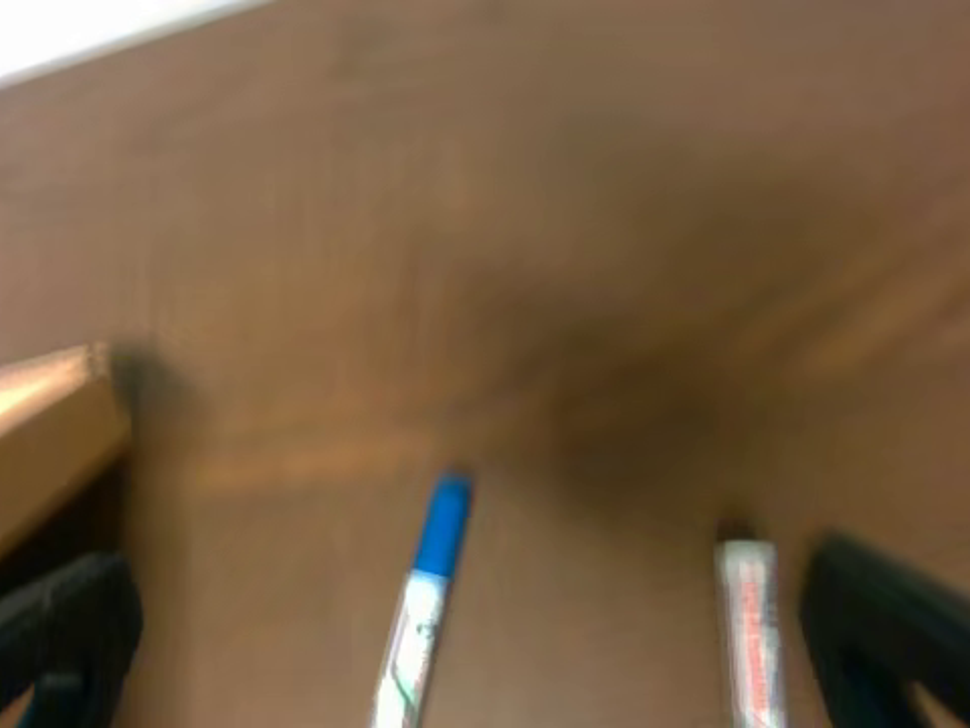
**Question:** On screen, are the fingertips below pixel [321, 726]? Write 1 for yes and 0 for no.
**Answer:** 0.

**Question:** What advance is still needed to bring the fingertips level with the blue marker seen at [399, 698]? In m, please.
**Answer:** 0.090 m along the approach axis.

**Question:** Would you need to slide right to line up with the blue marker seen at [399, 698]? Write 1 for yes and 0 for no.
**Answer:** 0

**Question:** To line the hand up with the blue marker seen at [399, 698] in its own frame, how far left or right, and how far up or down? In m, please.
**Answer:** It's 0.018 m left and 0.135 m down.

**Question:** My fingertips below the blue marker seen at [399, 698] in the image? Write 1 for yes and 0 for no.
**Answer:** 0.

